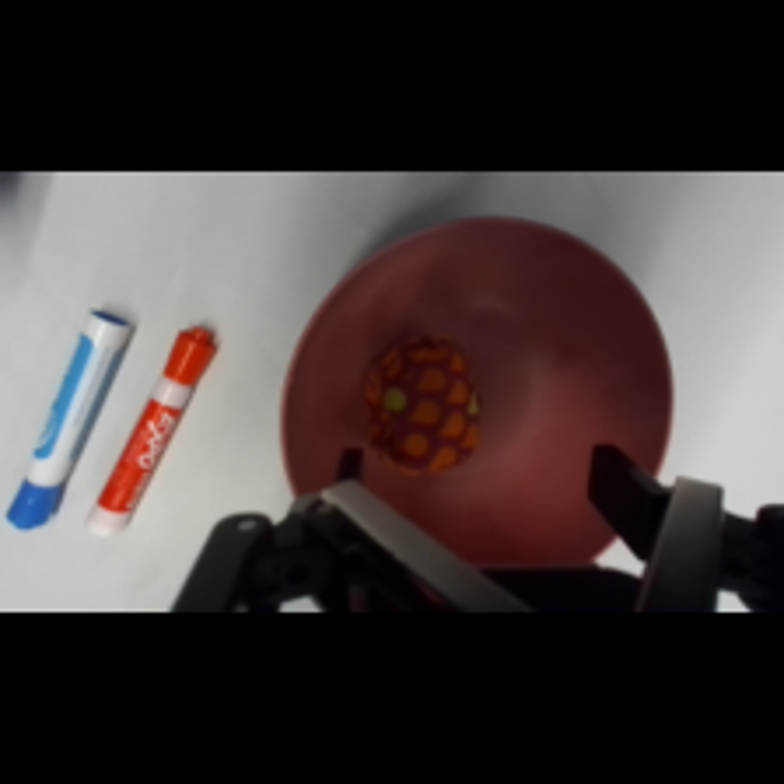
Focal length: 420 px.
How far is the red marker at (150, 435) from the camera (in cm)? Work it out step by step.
Real span ≈ 12.1 cm
Opposite edges: (102, 533), (204, 329)
Span in the image = √((204 − 102)² + (533 − 329)²) = 228 px
Distance from the camera = focal length × real span ÷ span in the image = 420 × 12.1 ÷ 228 = 22.3 cm
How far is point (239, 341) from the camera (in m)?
0.23
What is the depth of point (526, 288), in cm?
22.0
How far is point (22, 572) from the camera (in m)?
0.24
